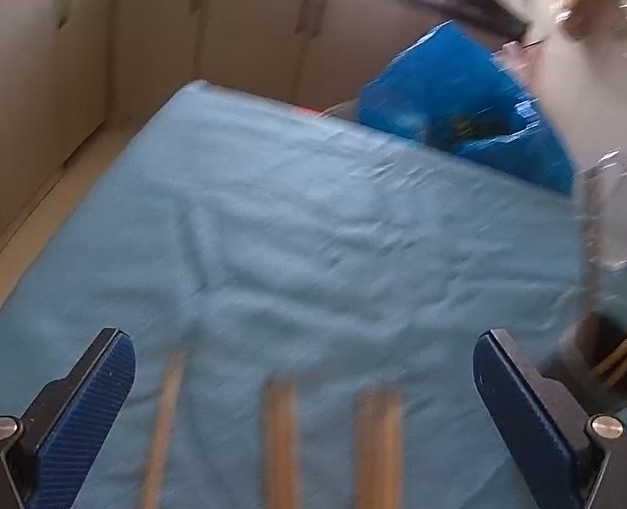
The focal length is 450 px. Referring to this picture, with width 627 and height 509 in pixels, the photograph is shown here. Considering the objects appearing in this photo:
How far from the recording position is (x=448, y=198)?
530 mm

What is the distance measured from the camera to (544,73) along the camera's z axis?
1.095 meters

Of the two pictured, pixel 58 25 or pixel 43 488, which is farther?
pixel 58 25

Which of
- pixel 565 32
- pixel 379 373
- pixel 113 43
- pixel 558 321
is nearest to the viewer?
pixel 379 373

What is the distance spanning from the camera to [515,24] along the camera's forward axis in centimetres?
128.0

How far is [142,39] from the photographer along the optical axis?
1.400 m

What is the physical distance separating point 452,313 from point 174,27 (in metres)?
1.429

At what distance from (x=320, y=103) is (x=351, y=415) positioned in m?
1.387

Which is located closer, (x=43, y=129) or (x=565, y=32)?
(x=565, y=32)

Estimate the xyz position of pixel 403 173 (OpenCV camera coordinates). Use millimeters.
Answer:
(113, -100, 543)

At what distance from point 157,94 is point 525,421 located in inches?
68.44

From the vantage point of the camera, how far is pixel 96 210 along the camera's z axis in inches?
14.52

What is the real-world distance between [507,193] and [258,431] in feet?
1.552

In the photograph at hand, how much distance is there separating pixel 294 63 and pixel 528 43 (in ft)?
2.647

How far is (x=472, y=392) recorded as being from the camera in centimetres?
33.6

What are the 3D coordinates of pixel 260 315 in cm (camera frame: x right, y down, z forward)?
(-4.1, 4.7, 34.2)

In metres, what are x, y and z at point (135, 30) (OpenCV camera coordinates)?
(-0.652, -0.802, 1.372)

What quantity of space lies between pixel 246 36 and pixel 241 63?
10.4cm

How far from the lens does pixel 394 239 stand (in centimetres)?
44.9

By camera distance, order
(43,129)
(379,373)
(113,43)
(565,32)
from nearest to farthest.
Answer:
(379,373)
(565,32)
(43,129)
(113,43)

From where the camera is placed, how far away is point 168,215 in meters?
0.390

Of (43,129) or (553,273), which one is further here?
(43,129)

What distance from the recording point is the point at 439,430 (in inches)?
12.03
